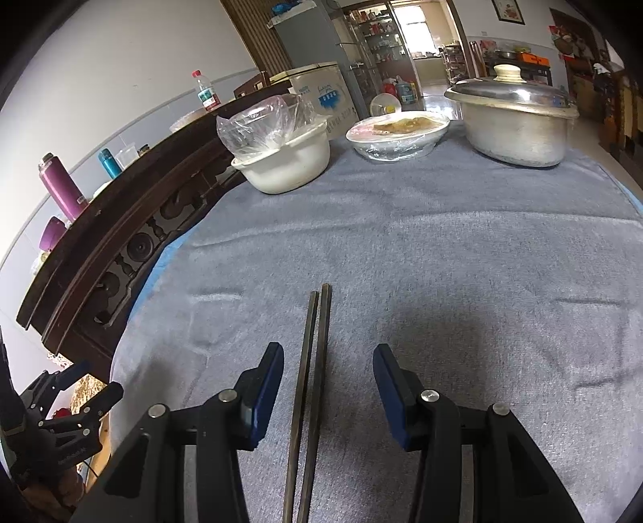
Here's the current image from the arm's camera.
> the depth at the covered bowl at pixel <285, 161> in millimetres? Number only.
336
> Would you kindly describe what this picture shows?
A robot's dark grippers are in front of a cloth-covered table in a home, with two thin sticks lying on it and a lidded metal pot, a plastic-covered dish and a white container holding a clear plastic bag towards the back.
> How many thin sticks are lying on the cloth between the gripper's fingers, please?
There are two thin sticks lying on the cloth.
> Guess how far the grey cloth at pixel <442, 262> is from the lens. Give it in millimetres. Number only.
190
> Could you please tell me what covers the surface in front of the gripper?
The surface is covered with a grey cloth.
